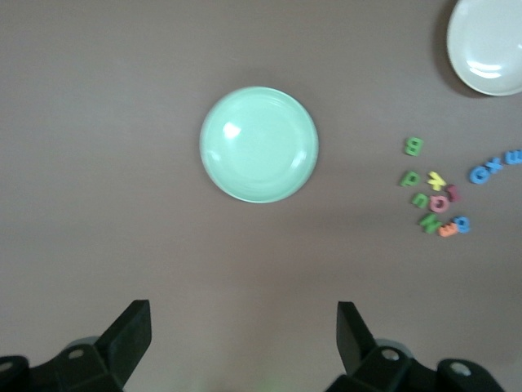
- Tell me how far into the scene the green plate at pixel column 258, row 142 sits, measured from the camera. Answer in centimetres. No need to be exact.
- Roughly 57 centimetres.
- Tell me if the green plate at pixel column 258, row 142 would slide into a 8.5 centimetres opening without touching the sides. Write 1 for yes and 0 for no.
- 0
